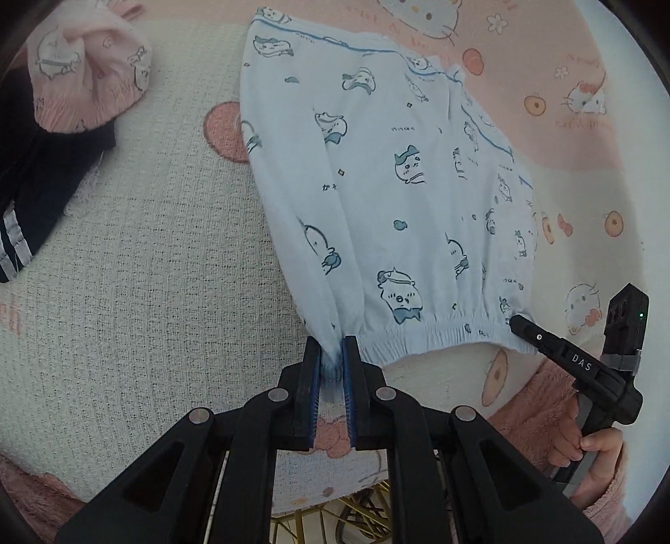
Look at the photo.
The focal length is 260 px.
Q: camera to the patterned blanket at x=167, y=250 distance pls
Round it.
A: 0.11 metres
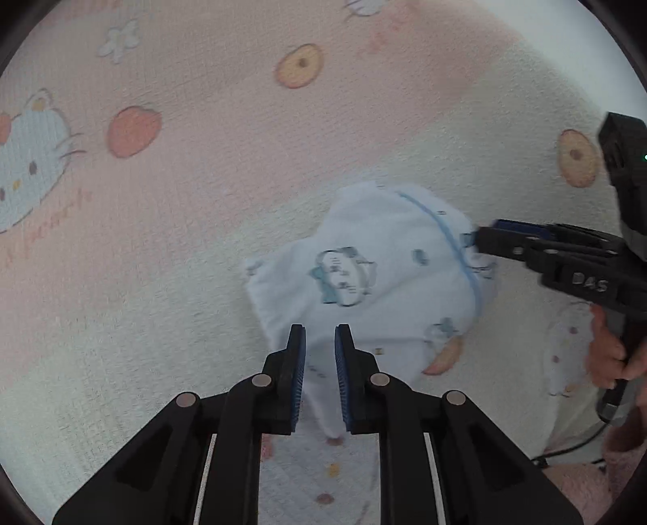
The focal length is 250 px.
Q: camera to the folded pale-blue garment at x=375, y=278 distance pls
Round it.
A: 0.14 metres
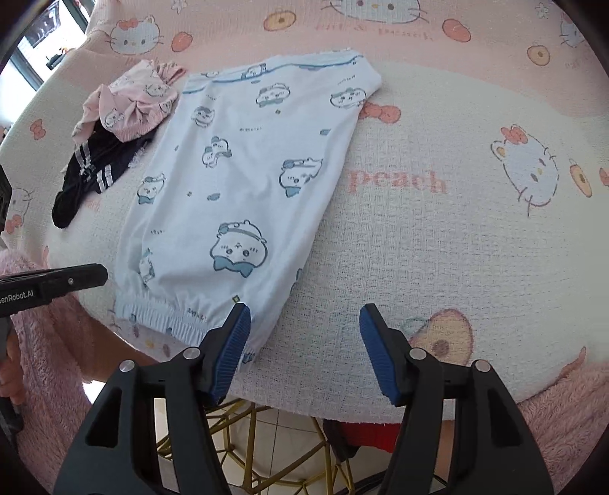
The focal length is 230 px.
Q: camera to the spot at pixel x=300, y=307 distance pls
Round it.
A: 0.15 metres
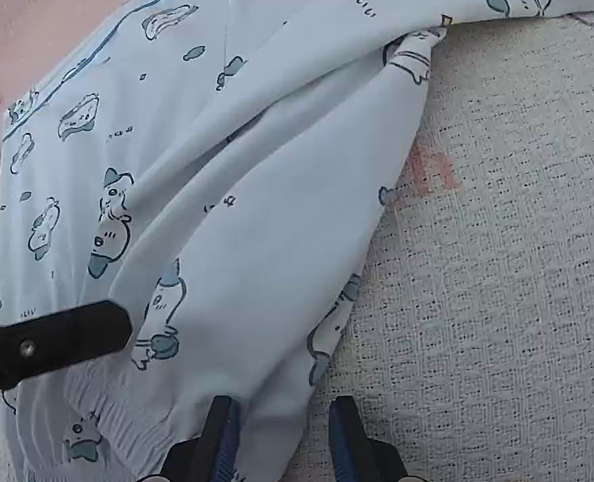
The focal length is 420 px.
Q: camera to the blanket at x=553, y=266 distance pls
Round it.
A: 0.10 metres
